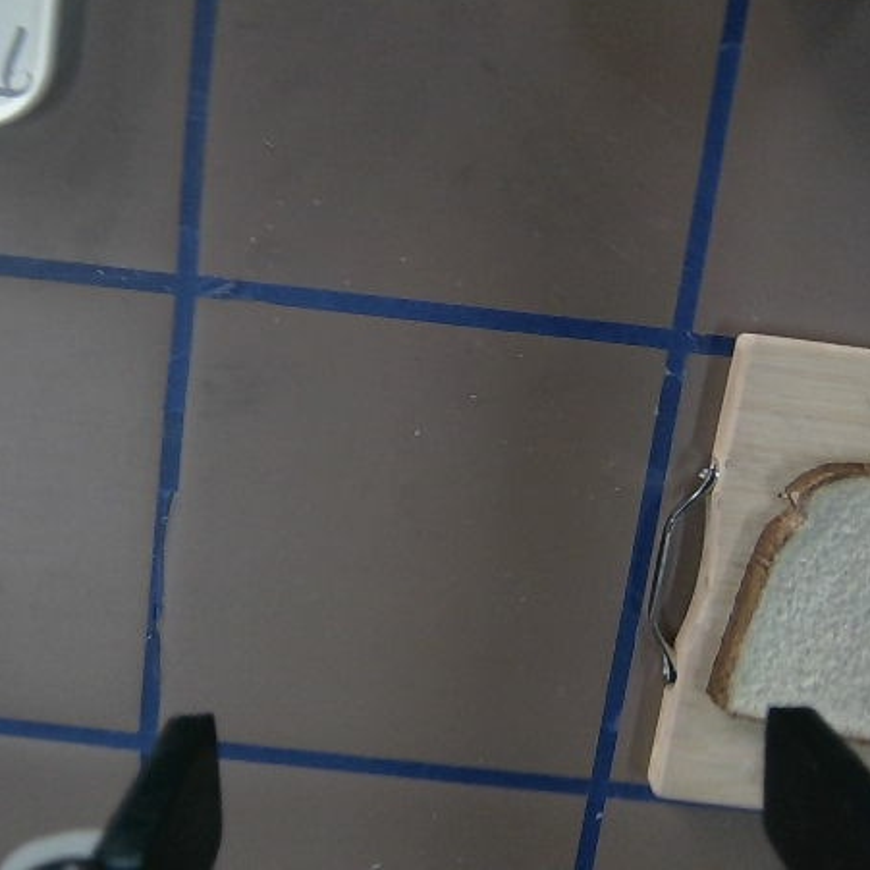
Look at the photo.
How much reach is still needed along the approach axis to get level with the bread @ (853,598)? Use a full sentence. Along the tool axis, the bread @ (853,598) sits beyond the tool tip by 0.26 m.
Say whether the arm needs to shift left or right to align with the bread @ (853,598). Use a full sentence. The side of the gripper that the bread @ (853,598) is on is the right.
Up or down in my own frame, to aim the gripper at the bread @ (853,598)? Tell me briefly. The gripper should go down.
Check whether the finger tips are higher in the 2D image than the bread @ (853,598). No.
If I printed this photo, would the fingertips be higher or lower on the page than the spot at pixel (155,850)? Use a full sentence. In the photo, the fingertips appear higher than the spot at pixel (155,850).
